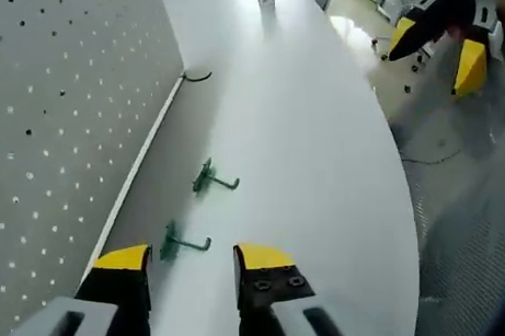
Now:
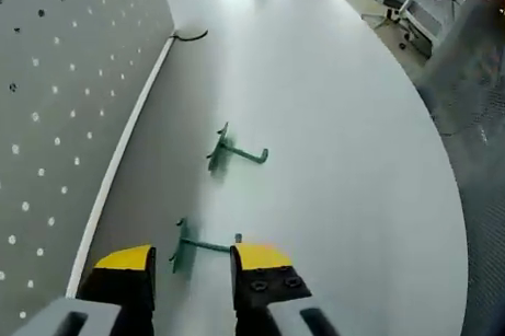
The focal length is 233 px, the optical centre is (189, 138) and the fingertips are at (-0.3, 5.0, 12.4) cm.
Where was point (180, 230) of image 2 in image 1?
[167, 230]
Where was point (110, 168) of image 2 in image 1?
[115, 204]
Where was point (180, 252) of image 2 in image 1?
[166, 248]
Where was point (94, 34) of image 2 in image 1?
[103, 69]
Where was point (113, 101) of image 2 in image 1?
[122, 141]
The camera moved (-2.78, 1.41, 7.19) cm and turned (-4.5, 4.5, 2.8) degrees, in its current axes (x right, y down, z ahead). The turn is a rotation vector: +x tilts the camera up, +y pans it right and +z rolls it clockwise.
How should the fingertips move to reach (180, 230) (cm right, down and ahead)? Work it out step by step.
In image 1: (167, 230)
Lens distortion: small
With the camera's turn undone = (167, 230) rotated by (4.5, -4.5, -2.8) degrees = (153, 212)
Disparity in x = 153 − 180 = -27 px
Pixels from centre = 153 − 189 = -36 px
Depth = (focal length × move right − pixels from centre × move ahead) ÷ disparity = (233 × (-2.78) − (-36) × 7.19) ÷ (-27) = (-647.74 − (-258.84)) ÷ (-27) = -388.9 ÷ (-27) = 14.4 cm
Right of the camera ≈ -0.6 cm
Down from the camera ≈ 6.1 cm
From the fingertips = (right, down, depth) − fingertips = (-0.6, 6.1, 14.4) − (-0.3, 5.0, 12.4) = (-0.3, 1.1, 2.0) cm
Between the fingers? no
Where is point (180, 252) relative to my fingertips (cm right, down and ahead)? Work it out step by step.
In image 1: (166, 248)
Lens distortion: large, but it has little effect on this depth
With the camera's turn undone = (166, 248) rotated by (4.5, -4.5, -2.8) degrees = (153, 229)
Disparity in x = 153 − 180 = -27 px
Pixels from centre = 153 − 189 = -36 px
Depth = (focal length × move right − pixels from centre × move ahead) ÷ disparity = (233 × (-2.78) − (-36) × 7.19) ÷ (-27) = (-647.74 − (-258.84)) ÷ (-27) = -388.9 ÷ (-27) = 14.4 cm
Right of the camera ≈ -0.6 cm
Down from the camera ≈ 7.7 cm
From the fingertips = (right, down, depth) − fingertips = (-0.6, 7.7, 14.4) − (-0.3, 5.0, 12.4) = (-0.3, 2.7, 2.0) cm
Between the fingers? no
